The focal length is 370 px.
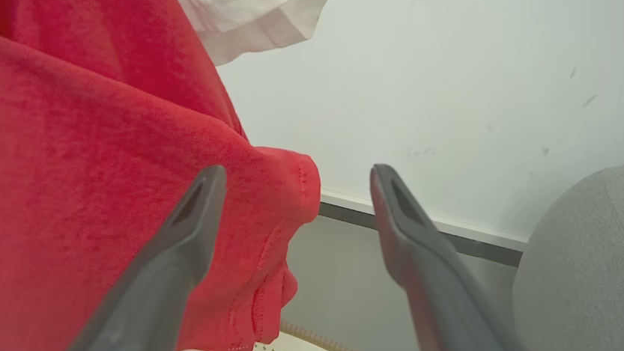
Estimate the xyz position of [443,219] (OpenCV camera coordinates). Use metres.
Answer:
(0.258, 0.085, 0.718)

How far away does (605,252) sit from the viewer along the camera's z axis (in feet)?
1.136

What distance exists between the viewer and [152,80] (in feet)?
0.543

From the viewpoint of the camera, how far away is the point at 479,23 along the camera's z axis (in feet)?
1.728

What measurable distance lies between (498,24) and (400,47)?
0.144 metres

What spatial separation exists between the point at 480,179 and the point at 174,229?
0.648 meters

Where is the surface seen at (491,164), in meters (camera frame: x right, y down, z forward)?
(0.308, -0.020, 0.625)

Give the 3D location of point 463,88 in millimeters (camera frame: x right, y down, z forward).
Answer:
(242, -139, 582)

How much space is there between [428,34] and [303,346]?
484mm

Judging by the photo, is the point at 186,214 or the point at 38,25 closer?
the point at 186,214

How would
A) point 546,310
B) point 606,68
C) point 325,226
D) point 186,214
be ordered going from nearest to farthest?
point 186,214
point 546,310
point 606,68
point 325,226

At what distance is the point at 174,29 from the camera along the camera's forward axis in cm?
16.1

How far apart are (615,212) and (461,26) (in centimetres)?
32.3

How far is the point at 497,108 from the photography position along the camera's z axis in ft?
1.891

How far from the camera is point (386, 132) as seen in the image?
675 millimetres

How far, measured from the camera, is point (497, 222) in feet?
2.217

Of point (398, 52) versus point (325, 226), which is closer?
point (398, 52)

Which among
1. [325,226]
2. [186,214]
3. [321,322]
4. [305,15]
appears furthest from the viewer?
[325,226]

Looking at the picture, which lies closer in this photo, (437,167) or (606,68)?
(606,68)

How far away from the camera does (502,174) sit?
2.052 ft

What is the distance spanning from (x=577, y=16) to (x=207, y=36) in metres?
0.521

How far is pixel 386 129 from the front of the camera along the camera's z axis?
26.45 inches

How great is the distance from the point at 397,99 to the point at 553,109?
0.236 meters
